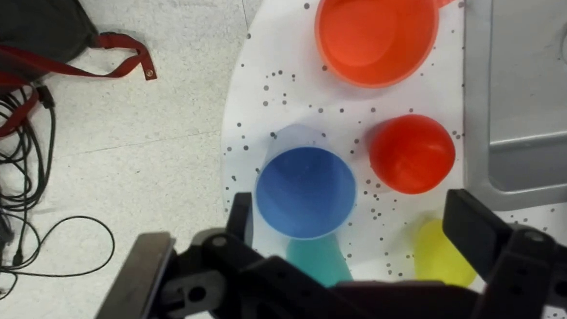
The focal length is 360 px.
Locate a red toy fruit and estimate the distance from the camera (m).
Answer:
(412,153), 0.191 m

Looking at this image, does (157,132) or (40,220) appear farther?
(40,220)

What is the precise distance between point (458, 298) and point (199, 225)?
83.2 cm

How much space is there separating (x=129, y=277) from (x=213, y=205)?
77.6 centimetres

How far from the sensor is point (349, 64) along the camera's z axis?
0.21 m

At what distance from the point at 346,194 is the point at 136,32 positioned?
72.5cm

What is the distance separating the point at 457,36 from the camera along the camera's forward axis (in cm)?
20.4

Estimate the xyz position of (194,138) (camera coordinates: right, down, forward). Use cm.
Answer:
(-20.1, -4.7, 80.9)

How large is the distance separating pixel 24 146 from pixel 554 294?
3.228 feet

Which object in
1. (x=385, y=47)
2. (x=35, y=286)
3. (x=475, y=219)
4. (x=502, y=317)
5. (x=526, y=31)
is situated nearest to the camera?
(x=502, y=317)

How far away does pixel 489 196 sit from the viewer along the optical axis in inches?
8.97

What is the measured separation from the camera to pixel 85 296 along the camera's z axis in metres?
0.94

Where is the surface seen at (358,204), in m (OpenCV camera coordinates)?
(0.049, 0.030, 0.235)

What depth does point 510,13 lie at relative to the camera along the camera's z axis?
0.854 ft

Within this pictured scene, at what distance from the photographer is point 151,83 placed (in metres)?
0.78

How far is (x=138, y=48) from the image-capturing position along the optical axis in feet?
2.45

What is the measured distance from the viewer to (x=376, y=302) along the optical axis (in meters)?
0.09

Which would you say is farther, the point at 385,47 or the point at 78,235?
the point at 78,235
